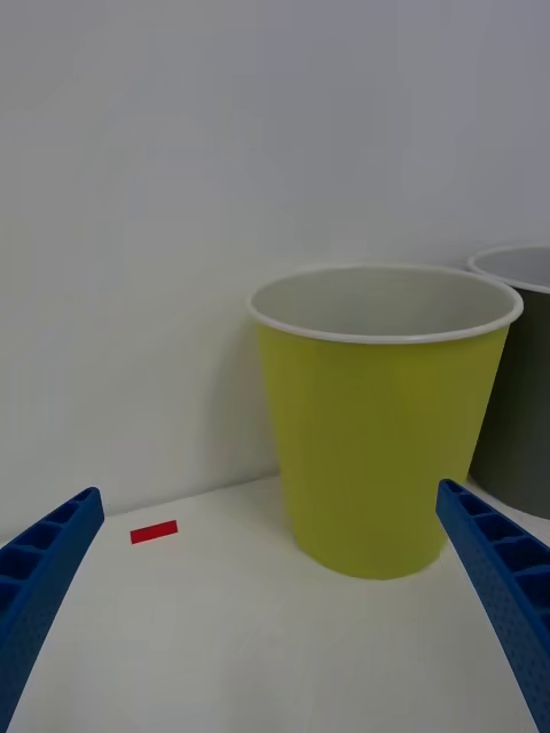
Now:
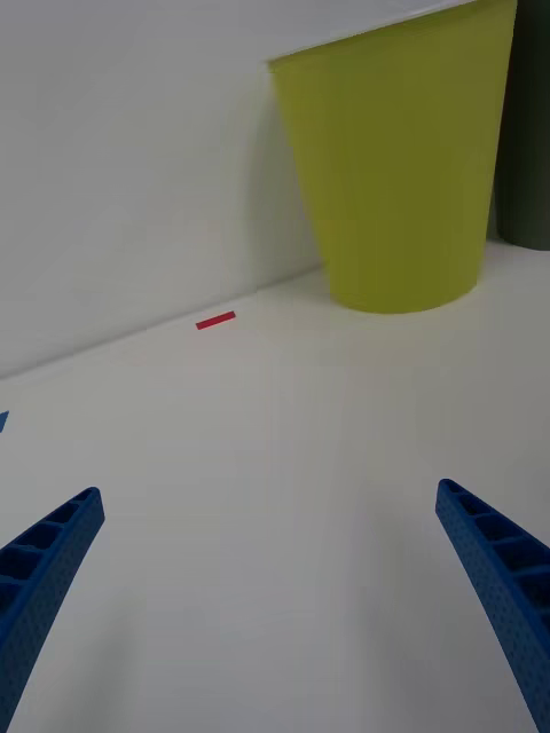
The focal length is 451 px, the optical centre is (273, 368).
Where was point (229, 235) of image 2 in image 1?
[185, 436]
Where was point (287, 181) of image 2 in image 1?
[255, 390]
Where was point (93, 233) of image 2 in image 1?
[29, 424]
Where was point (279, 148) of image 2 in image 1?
[252, 360]
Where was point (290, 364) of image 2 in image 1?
[228, 643]
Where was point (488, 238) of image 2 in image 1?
hidden
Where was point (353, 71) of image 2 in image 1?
[342, 369]
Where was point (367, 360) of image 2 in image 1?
[317, 659]
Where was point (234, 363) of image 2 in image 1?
[163, 623]
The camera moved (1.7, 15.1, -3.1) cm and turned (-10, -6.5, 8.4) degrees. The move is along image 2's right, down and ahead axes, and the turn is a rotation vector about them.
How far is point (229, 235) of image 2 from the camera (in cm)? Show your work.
Match in image 1: (185, 436)
Lens distortion: small
Without the rotation = (185, 436) rotated by (10, 6.5, -8.4) degrees = (243, 365)
Shift in y = 365 - 235 = 130 px
Pixels from centre = 365 - 368 = -3 px
Depth = (focal length · move down - pixels from centre · move ahead) / shift = (451 · 15.1 - (-3) · (-3.1)) / 130 = (6810.1 - 9.3) / 130 = 6800.8 / 130 = 52.3 cm
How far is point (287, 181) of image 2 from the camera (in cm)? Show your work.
Match in image 1: (255, 390)
Lens distortion: small
Without the rotation = (255, 390) rotated by (10, 6.5, -8.4) degrees = (304, 310)
Shift in y = 310 - 181 = 129 px
Pixels from centre = 310 - 368 = -58 px
Depth = (focal length · move down - pixels from centre · move ahead) / shift = (451 · 15.1 - (-58) · (-3.1)) / 129 = (6810.1 - 179.8) / 129 = 6630.3 / 129 = 51.4 cm
